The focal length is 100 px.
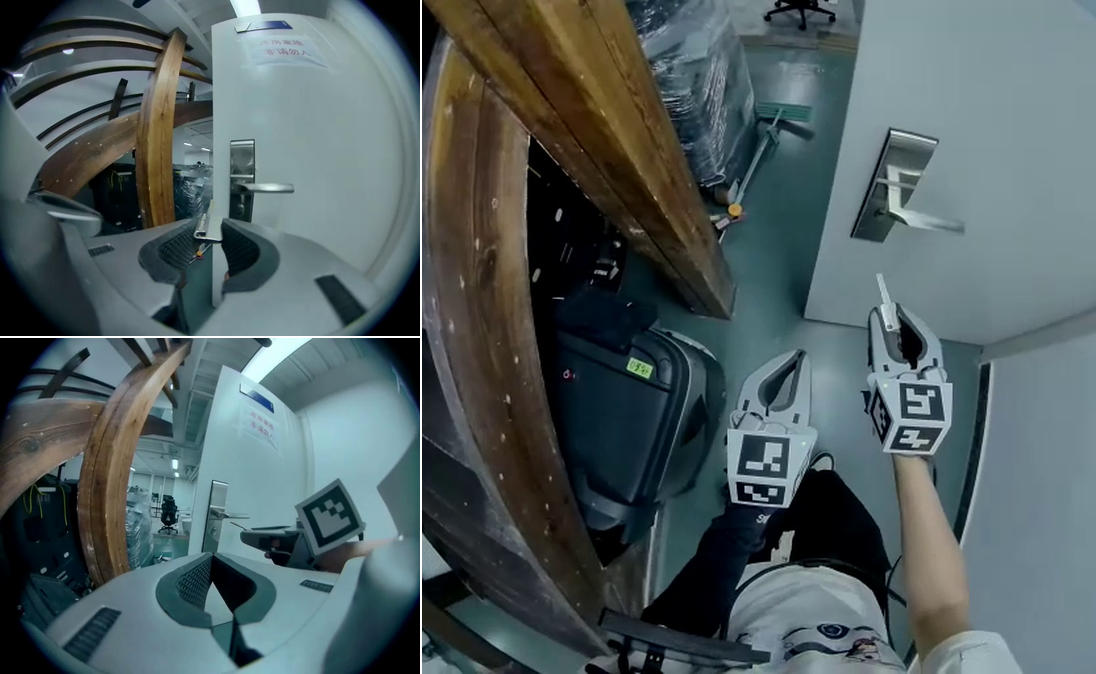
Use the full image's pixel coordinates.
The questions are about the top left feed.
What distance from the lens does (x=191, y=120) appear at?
2.917 ft

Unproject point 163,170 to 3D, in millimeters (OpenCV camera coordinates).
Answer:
(-240, 11, 478)

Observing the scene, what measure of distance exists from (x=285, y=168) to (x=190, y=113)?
919 millimetres

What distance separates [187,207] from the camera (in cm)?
92.2

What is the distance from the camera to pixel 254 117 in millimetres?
249

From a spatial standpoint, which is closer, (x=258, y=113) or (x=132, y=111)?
(x=258, y=113)

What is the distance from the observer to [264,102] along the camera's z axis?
0.23 meters

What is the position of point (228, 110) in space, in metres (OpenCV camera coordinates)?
(0.054, -0.182, 0.282)

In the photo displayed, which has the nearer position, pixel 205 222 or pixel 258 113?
pixel 205 222

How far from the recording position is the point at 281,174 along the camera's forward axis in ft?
0.74

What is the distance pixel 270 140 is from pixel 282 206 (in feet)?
0.59

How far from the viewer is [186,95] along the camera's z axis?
254.0cm

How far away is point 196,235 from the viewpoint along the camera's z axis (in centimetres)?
8.7

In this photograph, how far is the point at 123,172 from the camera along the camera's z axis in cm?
72.2

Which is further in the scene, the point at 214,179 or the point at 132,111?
the point at 132,111

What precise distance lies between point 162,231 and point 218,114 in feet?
1.08
